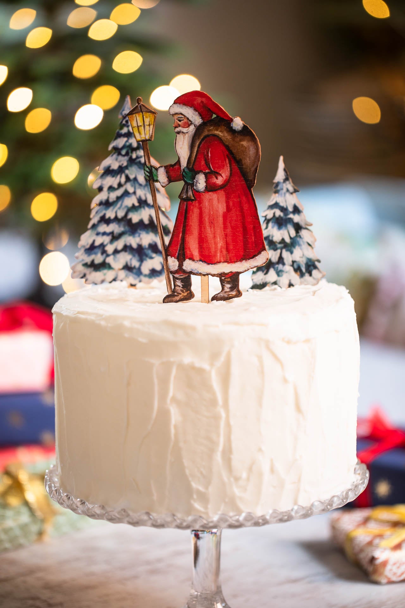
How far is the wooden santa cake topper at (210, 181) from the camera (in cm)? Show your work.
Endpoints: (200, 91), (214, 301)
Physical span: about 12.7 cm
Span in pixels = sqrt((214 - 200)^2 + (301 - 91)^2) = 210 px
Focal length: about 1380 px
Distance = focal length * physical span / span in pixels = 1380 * 12.7 / 210 = 83.5 cm
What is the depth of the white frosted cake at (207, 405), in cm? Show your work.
Endpoints: (54, 405), (357, 405)
Physical span: about 17.4 cm
Span in pixels = 357 - 54 = 303 px
Distance = focal length * physical span / span in pixels = 1380 * 17.4 / 303 = 79.2 cm
